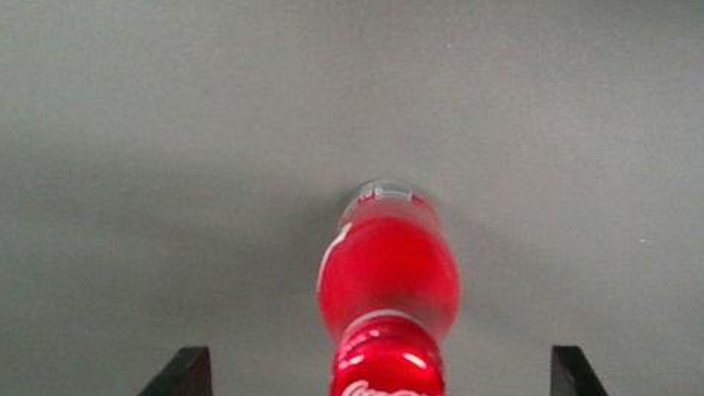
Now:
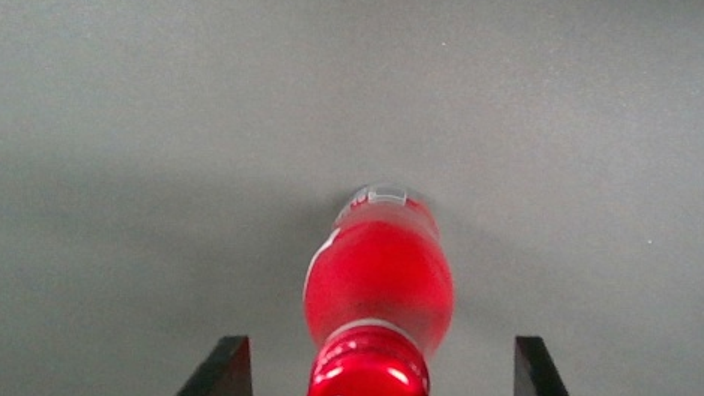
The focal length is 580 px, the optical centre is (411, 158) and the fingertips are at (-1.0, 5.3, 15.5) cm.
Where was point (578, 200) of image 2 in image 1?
[576, 199]
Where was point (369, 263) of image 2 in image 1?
[383, 257]
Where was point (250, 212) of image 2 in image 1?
[259, 204]
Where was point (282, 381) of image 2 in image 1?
[286, 370]
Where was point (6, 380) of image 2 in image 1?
[16, 363]
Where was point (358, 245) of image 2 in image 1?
[371, 239]
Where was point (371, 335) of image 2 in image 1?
[391, 324]
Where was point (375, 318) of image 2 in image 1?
[392, 309]
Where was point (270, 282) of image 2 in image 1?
[277, 274]
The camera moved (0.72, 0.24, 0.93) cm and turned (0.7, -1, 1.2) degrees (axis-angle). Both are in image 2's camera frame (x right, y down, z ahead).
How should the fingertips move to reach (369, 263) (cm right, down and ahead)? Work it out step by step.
Match in image 1: (383, 257)
Lens distortion: small
Corrected for the turn = (383, 257) rotated by (-0.7, 1, -1.2) degrees = (395, 265)
Disparity in x = 395 - 369 = 26 px
Pixels from centre = 395 - 411 = -16 px
Depth = (focal length * move right - pixels from centre * move ahead) / disparity = (580 * 0.72 - (-16) * 0.93) / 26 = (417.6 - (-14.88)) / 26 = 432.48 / 26 = 16.6 cm
Right of the camera = (x - centre x) * depth / focal length = (369 - 411) * 16.6 / 580 = -1.2 cm
Down from the camera = (y - centre y) * depth / focal length = (263 - 158) * 16.6 / 580 = 3.0 cm
Offset = (right, down, depth) - fingertips = (-1.2, 3.0, 16.6) - (-1.0, 5.3, 15.5) = (-0.2, -2.3, 1.1) cm
Would the fingertips close on that exact spot? no
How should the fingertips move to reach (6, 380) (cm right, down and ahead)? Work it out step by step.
Match in image 1: (16, 363)
Lens distortion: small
Corrected for the turn = (16, 363) rotated by (-0.7, 1, -1.2) degrees = (33, 377)
Disparity in x = 33 - 6 = 27 px
Pixels from centre = 33 - 411 = -378 px
Depth = (focal length * move right - pixels from centre * move ahead) / disparity = (580 * 0.72 - (-378) * 0.93) / 27 = (417.6 - (-351.54)) / 27 = 769.14 / 27 = 28.5 cm
Right of the camera ~ -20.2 cm
Down from the camera ~ 11.1 cm
Offset = (right, down, depth) - fingertips = (-20.2, 11.1, 28.5) - (-1.0, 5.3, 15.5) = (-19.2, 5.8, 13.0) cm
Would the fingertips close on that exact spot? no
